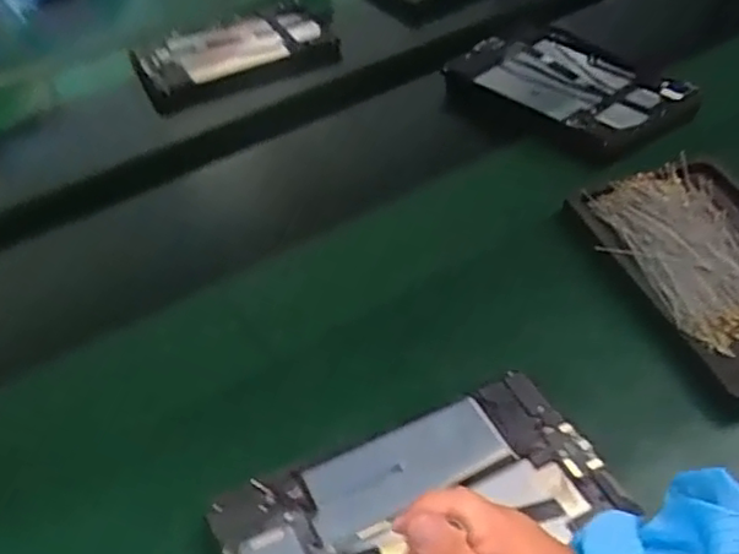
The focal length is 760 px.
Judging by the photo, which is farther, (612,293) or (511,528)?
(612,293)

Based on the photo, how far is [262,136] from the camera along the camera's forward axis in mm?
856

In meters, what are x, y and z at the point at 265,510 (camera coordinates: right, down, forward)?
(-0.066, 0.147, 0.479)

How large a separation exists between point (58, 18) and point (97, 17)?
0.219 ft

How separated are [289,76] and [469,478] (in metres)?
0.638

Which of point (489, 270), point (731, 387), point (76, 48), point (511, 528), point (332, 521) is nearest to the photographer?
point (511, 528)

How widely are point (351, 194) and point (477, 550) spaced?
0.506m

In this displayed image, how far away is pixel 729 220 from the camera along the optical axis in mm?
620

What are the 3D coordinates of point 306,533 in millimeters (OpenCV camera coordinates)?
(-38, 158, 466)

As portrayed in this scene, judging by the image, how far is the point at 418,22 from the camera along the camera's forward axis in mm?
1067

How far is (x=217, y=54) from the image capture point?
100.7 centimetres

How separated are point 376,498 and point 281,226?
428 mm

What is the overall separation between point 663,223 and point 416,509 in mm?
363

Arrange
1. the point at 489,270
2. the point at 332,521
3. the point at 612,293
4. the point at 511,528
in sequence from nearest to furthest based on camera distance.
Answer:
the point at 511,528
the point at 332,521
the point at 612,293
the point at 489,270

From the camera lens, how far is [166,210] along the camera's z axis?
0.806 m

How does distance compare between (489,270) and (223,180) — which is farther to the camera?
(223,180)

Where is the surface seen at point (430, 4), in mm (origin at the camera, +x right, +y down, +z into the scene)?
(83, -370, 1029)

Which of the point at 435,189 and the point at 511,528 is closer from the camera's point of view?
the point at 511,528

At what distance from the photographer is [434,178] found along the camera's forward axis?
30.50 inches

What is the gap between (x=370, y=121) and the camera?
0.841 m

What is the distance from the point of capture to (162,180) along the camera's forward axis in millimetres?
837

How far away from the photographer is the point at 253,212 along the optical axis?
848 millimetres

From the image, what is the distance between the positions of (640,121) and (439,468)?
416 millimetres
